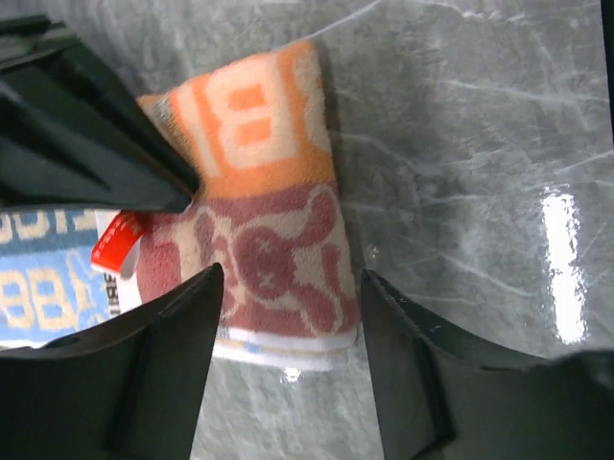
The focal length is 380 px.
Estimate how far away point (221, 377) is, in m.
0.208
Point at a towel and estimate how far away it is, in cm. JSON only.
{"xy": [246, 120], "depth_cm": 15.6}
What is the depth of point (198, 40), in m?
0.181
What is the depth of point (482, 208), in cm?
14.6
